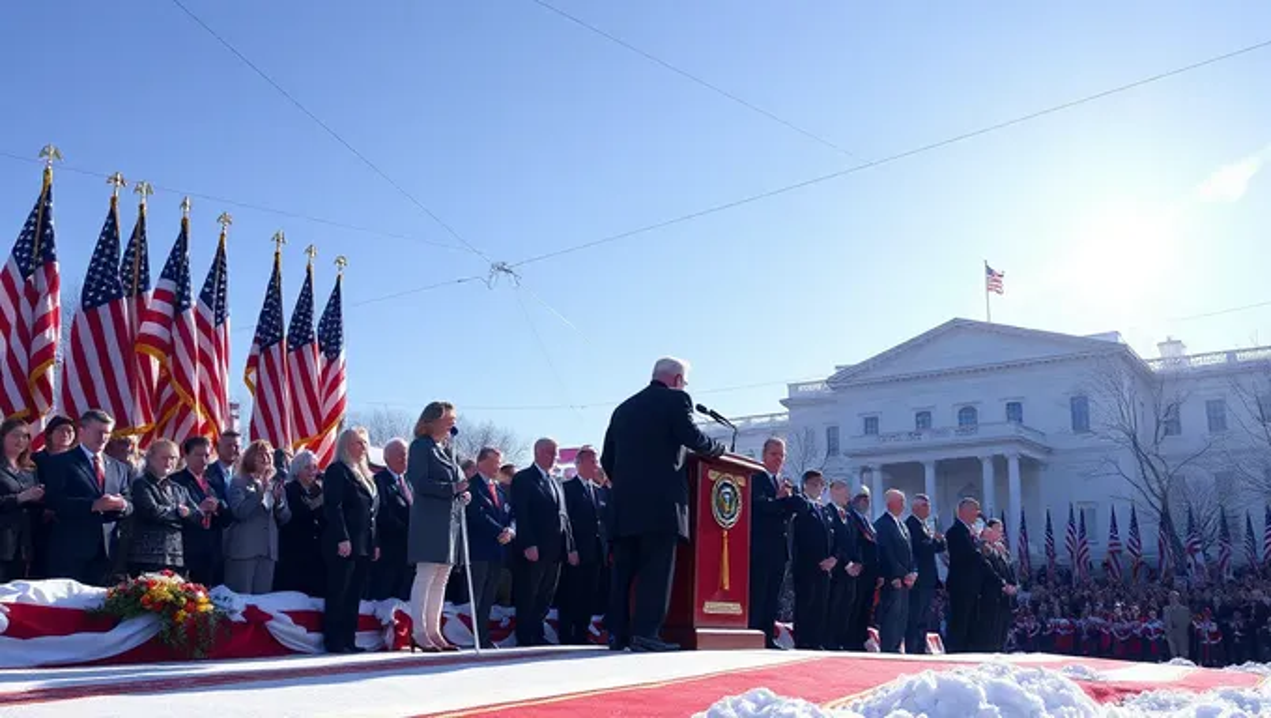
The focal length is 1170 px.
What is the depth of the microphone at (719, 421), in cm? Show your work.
Opposite edges: (696, 403), (734, 451)
Physical span across the line of sight: about 37.4 cm
Span in pixels = sqrt((734 - 696)^2 + (451 - 403)^2) = 61 px
Depth = focal length * physical span / span in pixels = 1170 * 37.4 / 61 = 717.3 cm
